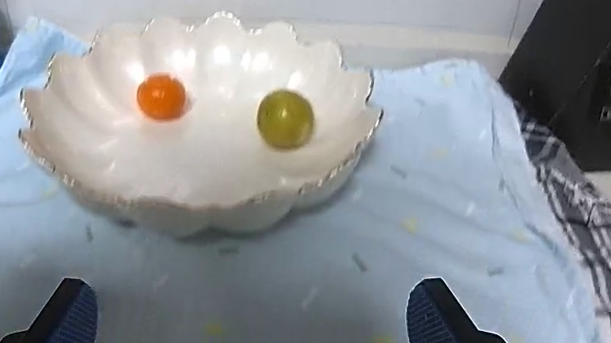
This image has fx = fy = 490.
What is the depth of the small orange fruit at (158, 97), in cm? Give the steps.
Real span ≈ 4.6 cm
Edge pixels: (136, 97), (187, 97)
Span in the image = 187 − 136 = 51 px
Depth = focal length × real span ÷ span in the image = 490 × 4.6 ÷ 51 = 44.2 cm
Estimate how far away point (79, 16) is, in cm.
49.3
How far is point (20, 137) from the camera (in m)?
0.311
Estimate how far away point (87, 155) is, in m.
0.389
